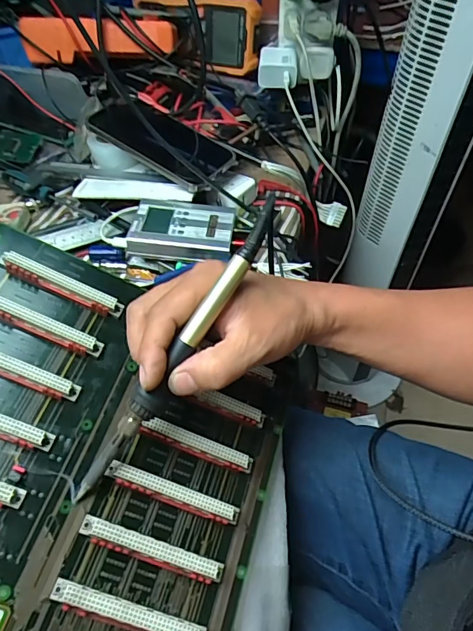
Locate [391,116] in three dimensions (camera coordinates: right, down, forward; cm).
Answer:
(24.1, -30.9, 70.5)

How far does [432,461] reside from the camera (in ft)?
1.388

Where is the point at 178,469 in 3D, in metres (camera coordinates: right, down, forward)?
(-0.040, 0.107, 0.315)

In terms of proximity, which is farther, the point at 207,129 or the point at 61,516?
the point at 207,129

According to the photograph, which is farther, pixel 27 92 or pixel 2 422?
pixel 27 92

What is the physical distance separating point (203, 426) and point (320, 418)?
15.7cm

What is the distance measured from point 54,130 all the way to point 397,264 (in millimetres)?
565

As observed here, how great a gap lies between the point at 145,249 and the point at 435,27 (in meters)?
0.462

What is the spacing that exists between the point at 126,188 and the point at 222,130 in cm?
13.7

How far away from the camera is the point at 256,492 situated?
32.7cm

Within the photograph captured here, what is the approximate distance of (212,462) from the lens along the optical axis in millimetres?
322

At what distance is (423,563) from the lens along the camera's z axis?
0.370 meters

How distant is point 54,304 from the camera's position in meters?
0.332

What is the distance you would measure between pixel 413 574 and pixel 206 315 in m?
0.282

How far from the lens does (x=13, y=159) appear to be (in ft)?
1.775

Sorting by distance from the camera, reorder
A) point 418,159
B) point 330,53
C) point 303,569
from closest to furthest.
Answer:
1. point 303,569
2. point 330,53
3. point 418,159

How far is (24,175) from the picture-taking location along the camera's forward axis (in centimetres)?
51.8

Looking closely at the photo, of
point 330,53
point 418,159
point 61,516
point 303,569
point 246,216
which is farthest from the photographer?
point 418,159

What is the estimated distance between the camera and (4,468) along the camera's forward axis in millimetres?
276

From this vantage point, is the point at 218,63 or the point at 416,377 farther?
the point at 218,63

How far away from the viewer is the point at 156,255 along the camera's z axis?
1.476 ft

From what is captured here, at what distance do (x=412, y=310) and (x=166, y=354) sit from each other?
0.598 feet

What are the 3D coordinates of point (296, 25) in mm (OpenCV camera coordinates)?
(72, -346, 542)
